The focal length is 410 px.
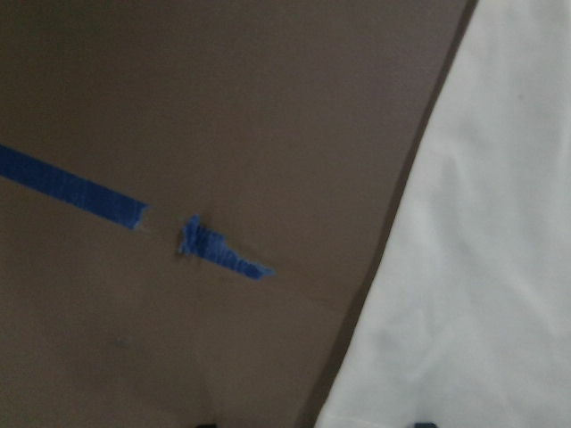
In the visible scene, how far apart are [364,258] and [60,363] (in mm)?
115

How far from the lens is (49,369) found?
0.15 m

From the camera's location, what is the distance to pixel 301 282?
148 millimetres

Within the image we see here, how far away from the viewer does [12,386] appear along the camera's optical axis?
5.83 inches

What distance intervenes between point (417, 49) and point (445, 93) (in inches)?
0.71

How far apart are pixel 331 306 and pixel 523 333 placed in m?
0.07

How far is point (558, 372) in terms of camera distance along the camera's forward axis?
0.494 ft

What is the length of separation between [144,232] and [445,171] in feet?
0.36

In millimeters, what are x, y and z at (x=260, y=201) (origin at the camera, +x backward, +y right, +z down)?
(-146, -9, -5)

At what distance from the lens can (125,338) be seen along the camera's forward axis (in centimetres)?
14.8

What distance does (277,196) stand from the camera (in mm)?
146

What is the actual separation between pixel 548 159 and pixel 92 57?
0.16 meters

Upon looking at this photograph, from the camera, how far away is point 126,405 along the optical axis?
149 mm

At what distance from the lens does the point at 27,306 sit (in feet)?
0.48

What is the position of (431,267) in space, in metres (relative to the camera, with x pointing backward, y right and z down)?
(-0.149, 0.052, 0.018)

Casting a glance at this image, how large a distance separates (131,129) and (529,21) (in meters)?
0.14

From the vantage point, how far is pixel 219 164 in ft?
0.48

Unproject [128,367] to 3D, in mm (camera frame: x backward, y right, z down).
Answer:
(-148, -56, 54)
